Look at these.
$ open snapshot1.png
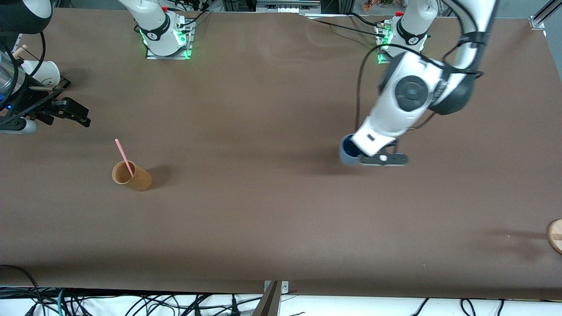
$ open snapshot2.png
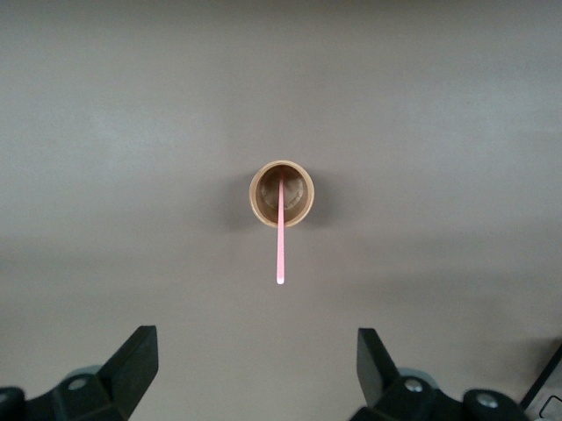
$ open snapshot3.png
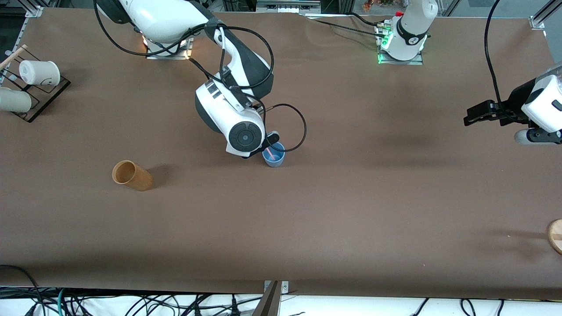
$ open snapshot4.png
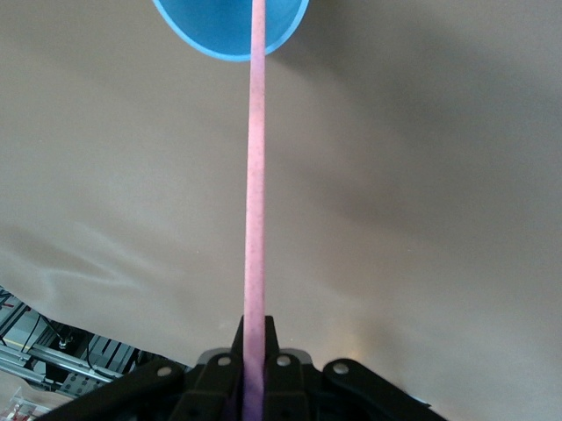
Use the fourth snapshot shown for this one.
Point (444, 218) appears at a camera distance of 342 millimetres.
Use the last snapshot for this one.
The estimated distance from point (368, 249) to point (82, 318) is 572 millimetres.
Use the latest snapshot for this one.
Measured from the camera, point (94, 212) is 436 millimetres away.
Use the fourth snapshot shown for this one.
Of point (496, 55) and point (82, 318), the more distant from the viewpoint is point (82, 318).
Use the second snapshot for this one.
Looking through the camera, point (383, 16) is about 505 millimetres away.
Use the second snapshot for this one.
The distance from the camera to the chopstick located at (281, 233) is 408 millimetres.
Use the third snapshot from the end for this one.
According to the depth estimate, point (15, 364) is 577 millimetres from the camera.
